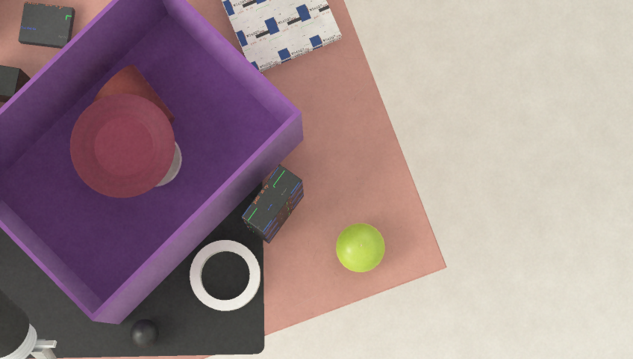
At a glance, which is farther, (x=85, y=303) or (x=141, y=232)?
(x=141, y=232)

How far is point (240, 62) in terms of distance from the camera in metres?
1.707

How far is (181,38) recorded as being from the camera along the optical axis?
6.283 feet

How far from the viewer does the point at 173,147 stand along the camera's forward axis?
1785mm

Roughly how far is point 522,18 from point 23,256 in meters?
1.300

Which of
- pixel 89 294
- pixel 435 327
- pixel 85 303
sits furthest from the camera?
pixel 435 327

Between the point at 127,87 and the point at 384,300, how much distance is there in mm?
979

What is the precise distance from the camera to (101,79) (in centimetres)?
190.6

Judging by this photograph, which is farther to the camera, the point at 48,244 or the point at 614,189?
the point at 614,189

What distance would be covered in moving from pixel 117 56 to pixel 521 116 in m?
1.073

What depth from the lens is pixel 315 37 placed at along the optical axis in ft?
6.232

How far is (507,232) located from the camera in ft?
8.575

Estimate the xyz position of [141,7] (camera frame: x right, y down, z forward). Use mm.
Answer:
(-258, -254, 1797)

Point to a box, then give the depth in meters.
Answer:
(46,25), 1.902 meters

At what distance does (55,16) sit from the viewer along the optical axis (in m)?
1.904

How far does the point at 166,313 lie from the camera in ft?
6.098

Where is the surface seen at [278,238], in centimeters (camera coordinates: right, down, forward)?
(-5.8, 9.1, 187.5)

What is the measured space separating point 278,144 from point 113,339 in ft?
1.330
